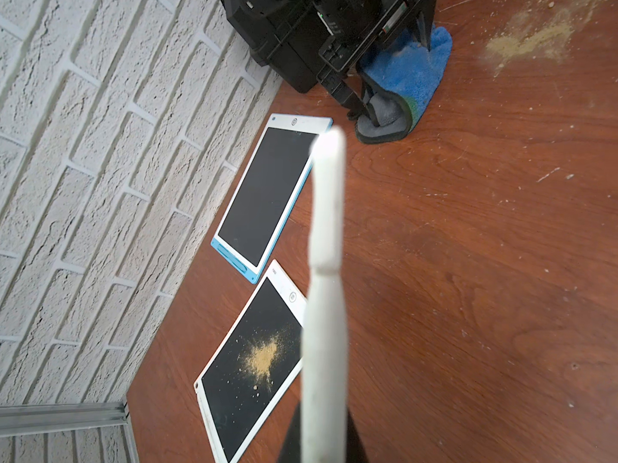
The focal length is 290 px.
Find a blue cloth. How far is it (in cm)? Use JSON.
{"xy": [405, 68], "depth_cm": 33.8}
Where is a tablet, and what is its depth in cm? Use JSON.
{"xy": [276, 172], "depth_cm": 52.4}
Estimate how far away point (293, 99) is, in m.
0.562
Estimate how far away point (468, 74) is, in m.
0.341
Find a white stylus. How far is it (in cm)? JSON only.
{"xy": [316, 430], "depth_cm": 6.3}
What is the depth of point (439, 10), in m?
0.396
